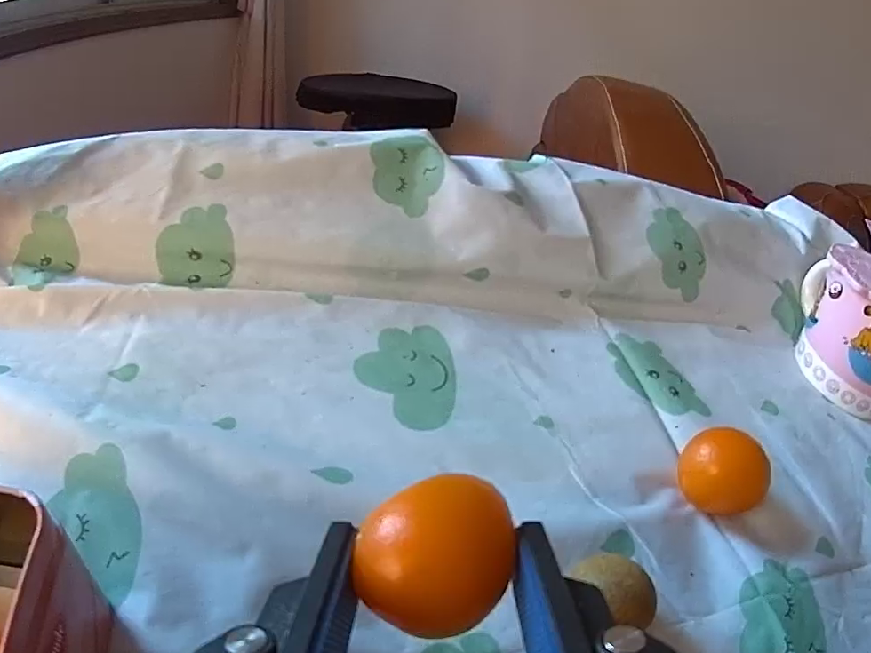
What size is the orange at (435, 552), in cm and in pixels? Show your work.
Actual size ~ 3.1 cm
Edge pixels: (385, 501), (492, 609)
Size in the image = sqrt((492 - 385)**2 + (609 - 501)**2) = 152 px
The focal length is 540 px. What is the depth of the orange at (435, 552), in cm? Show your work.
Depth = focal length * actual size / size in the image = 540 * 3.1 / 152 = 11.0 cm
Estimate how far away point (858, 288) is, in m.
0.242
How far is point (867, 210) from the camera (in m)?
1.726
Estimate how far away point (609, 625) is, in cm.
8.5
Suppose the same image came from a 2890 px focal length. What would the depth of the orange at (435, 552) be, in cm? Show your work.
Depth = focal length * actual size / size in the image = 2890 * 3.1 / 152 = 58.9 cm
